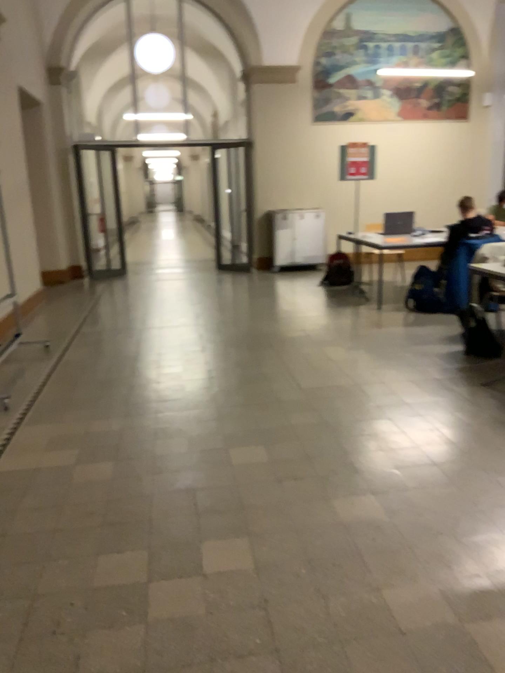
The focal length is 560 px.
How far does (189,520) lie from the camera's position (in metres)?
2.38

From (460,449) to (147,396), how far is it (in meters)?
1.99

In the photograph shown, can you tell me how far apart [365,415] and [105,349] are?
2.45 meters

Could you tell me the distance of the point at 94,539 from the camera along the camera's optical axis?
227 centimetres

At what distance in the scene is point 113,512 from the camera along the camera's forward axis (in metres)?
2.45

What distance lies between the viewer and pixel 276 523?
92.5 inches

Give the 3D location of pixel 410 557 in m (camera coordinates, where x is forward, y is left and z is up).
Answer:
(2.12, -0.60, -0.86)

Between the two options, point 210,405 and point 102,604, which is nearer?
point 102,604

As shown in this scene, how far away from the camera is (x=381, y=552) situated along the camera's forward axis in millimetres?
2152

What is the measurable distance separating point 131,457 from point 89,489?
0.33 m

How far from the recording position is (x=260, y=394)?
3.80 metres

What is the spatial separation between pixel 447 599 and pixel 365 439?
124cm

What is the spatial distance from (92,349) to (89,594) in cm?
311

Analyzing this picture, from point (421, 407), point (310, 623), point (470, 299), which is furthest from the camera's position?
point (470, 299)

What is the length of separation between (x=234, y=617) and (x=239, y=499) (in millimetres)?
706

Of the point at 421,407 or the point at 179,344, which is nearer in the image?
the point at 421,407

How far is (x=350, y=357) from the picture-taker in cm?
450

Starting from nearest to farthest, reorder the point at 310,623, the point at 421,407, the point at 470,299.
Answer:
1. the point at 310,623
2. the point at 421,407
3. the point at 470,299

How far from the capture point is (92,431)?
129 inches

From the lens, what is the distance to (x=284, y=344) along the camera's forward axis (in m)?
4.91

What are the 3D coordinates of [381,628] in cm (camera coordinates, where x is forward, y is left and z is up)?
(178, -41, -95)

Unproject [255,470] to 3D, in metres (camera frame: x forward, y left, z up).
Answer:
(2.78, -0.02, -0.70)

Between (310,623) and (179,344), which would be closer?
(310,623)
